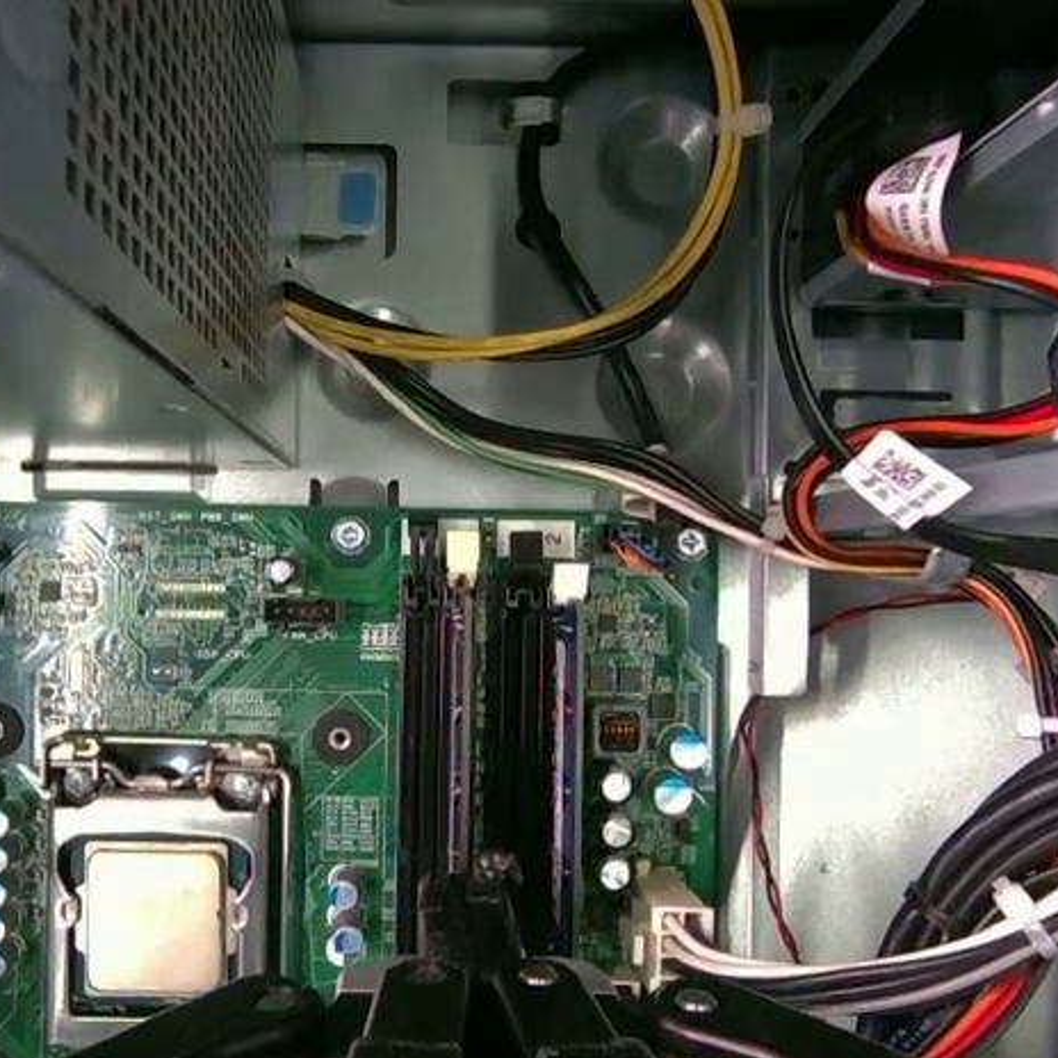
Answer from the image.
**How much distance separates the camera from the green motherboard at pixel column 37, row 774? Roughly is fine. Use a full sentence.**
The camera's distance to the green motherboard at pixel column 37, row 774 comes out to 8 inches.

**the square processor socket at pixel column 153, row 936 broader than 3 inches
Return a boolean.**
False

